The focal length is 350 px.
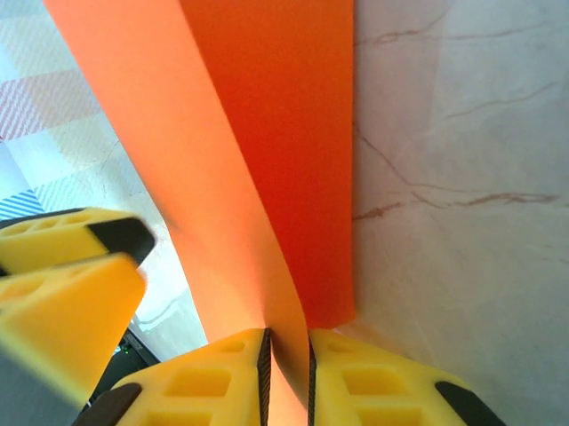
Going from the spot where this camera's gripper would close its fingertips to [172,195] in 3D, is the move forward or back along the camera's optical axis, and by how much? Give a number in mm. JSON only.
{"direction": "forward", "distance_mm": 21}

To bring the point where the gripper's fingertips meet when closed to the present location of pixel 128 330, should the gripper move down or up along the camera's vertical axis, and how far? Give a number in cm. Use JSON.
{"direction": "down", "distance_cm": 12.7}

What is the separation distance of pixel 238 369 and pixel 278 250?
0.024 meters

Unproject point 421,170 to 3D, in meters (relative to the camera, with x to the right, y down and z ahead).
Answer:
(0.023, -0.007, 0.058)

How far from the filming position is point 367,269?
0.078 metres

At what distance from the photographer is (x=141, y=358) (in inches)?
17.56

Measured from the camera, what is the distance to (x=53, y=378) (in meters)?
0.092

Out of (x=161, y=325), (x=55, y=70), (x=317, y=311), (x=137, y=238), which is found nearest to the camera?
(x=317, y=311)

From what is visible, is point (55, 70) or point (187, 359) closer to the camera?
point (187, 359)

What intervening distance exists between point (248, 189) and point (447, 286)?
0.042m

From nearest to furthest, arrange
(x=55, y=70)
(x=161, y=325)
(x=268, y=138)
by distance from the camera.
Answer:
(x=268, y=138) < (x=55, y=70) < (x=161, y=325)

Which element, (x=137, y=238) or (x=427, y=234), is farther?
(x=137, y=238)

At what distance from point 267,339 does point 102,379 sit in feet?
1.449

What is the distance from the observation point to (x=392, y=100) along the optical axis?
0.183ft

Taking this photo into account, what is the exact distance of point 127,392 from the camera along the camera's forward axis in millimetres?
60

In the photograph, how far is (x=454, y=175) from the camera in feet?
0.177

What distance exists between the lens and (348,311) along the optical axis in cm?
8.7

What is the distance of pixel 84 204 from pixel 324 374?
287mm

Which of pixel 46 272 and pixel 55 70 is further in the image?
pixel 55 70

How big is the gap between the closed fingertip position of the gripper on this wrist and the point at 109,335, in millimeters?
54

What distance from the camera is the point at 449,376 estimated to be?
64 millimetres

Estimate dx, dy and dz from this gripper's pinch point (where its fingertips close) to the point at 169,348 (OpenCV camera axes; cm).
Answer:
(-10.2, 8.7, 22.4)

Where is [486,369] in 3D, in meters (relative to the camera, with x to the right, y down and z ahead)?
(0.040, 0.030, 0.067)

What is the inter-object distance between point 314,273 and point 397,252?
0.061 feet

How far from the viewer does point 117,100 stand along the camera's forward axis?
0.104 meters

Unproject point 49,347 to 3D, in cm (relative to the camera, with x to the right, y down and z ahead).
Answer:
(-6.1, 3.5, 9.1)

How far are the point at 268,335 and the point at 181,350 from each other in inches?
8.35
